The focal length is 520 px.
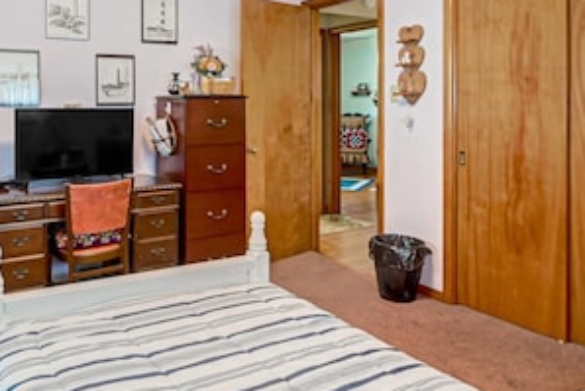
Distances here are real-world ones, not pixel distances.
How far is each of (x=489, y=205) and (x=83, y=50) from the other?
2.90m

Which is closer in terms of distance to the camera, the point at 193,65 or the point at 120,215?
the point at 120,215

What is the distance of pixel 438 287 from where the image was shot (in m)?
3.85

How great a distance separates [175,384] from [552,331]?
267 centimetres

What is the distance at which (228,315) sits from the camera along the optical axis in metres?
1.75

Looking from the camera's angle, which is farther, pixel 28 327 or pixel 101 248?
pixel 101 248

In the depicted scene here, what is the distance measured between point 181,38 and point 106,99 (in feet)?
2.62

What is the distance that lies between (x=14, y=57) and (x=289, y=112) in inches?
90.4

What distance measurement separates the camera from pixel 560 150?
3.19 meters

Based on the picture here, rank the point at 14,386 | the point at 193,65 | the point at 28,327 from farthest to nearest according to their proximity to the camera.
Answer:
1. the point at 193,65
2. the point at 28,327
3. the point at 14,386

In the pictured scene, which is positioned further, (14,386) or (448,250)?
(448,250)

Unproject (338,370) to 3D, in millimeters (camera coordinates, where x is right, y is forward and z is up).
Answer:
(103, 1465, -445)

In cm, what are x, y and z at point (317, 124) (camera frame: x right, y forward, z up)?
(19, 480, 66)

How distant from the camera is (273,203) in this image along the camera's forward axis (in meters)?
4.52

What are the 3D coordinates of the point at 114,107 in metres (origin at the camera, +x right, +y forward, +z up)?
(-1.33, 3.69, 0.66)

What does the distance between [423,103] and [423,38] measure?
44cm

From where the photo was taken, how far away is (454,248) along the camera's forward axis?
3731 mm

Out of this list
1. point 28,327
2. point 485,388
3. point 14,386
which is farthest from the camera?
point 485,388

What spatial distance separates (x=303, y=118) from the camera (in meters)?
4.71

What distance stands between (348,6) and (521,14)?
2546 millimetres

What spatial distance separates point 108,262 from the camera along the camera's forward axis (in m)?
3.33

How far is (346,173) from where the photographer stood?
9936 mm

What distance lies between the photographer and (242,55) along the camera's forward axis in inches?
165
